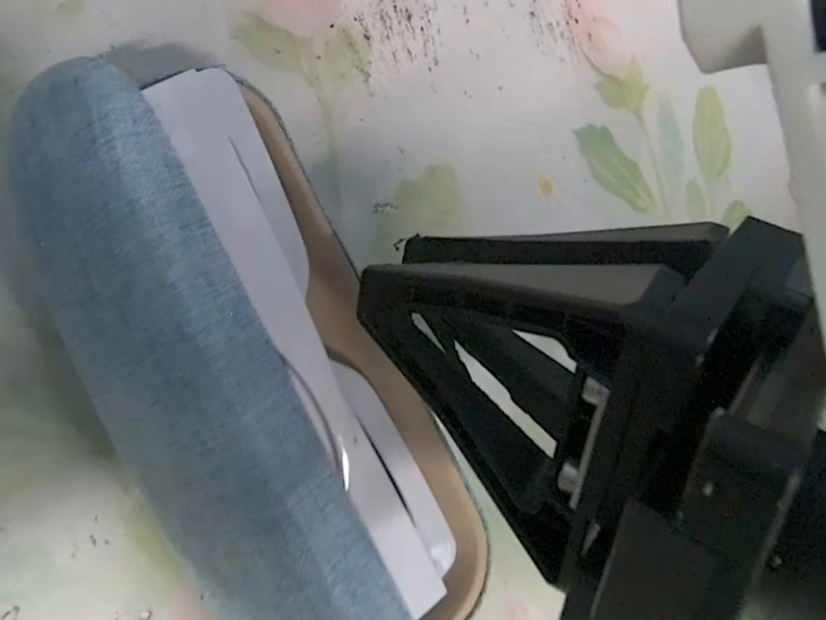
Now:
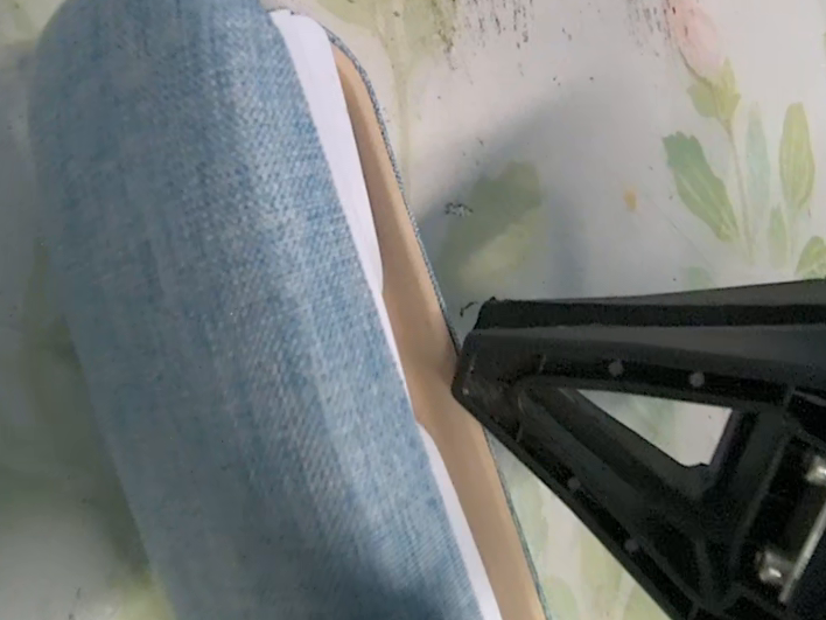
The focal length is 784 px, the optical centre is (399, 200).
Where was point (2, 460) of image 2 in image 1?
[31, 423]
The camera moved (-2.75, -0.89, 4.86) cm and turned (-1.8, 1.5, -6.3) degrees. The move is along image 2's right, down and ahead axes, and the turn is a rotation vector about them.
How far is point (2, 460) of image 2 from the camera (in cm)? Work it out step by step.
Match in image 1: (31, 423)
Lens distortion: small, but non-square pixels can throw off triangulation
Depth ≈ 13.8 cm
